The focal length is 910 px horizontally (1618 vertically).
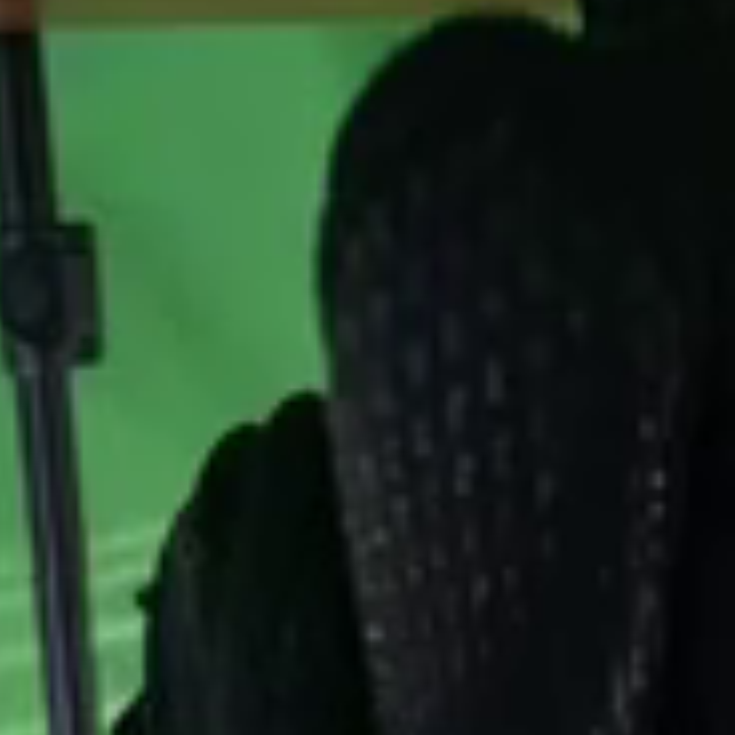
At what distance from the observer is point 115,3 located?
1.164 ft

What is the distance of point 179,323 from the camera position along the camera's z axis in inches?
46.90

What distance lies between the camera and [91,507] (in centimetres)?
118.3

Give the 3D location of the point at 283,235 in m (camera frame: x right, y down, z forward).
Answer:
(-0.098, -0.090, 1.216)

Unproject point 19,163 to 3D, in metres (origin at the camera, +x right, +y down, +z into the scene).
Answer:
(-0.125, -0.041, 0.380)

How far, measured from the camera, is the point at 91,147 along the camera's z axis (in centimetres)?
116.8

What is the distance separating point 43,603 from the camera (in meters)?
0.386

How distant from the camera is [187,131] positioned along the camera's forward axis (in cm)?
118.8

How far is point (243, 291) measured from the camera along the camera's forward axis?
3.960ft

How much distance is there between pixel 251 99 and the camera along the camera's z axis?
1.203 m

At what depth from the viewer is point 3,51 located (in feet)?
1.242
